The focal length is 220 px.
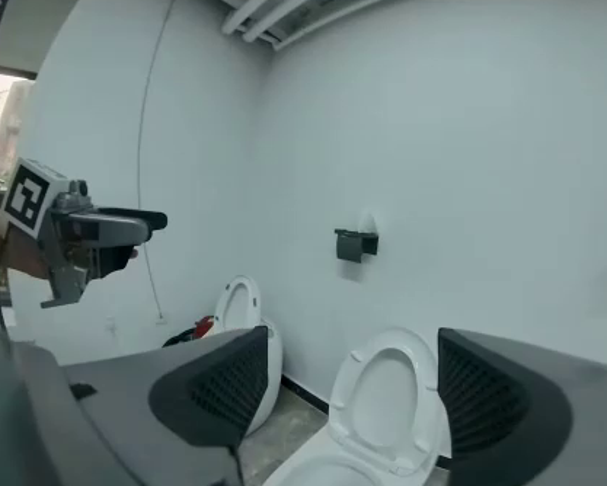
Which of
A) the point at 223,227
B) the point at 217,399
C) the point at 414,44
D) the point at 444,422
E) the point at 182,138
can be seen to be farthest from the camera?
the point at 223,227

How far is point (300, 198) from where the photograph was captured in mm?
1325

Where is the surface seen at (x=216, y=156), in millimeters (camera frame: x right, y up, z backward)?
(-701, 659, -1637)

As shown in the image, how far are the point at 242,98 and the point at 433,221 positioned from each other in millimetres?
1817

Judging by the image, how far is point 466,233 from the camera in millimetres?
673

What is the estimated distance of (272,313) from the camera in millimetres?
1509

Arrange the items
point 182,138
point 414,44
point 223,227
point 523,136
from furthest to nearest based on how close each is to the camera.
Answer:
point 223,227
point 182,138
point 414,44
point 523,136

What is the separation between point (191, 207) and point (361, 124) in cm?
130.4

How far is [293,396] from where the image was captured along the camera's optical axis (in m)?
1.33

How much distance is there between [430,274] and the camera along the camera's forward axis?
0.78 metres

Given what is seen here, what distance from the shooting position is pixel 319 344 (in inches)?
47.26

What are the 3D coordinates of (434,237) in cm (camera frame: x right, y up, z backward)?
(51.6, 1.5, -76.5)

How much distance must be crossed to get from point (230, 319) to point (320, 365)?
22.41 inches

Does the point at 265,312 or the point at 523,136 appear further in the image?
the point at 265,312

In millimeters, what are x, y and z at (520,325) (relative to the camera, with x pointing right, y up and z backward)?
(744, -318, -518)

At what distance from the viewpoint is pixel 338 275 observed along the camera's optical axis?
3.644 ft

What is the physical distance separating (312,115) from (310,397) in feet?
5.89

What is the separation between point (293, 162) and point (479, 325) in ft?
4.44

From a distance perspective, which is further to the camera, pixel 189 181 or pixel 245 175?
pixel 245 175

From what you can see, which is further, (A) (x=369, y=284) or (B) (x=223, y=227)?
(B) (x=223, y=227)

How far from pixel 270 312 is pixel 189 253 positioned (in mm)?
725

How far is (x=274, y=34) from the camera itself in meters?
1.50

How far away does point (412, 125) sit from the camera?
82.2 centimetres
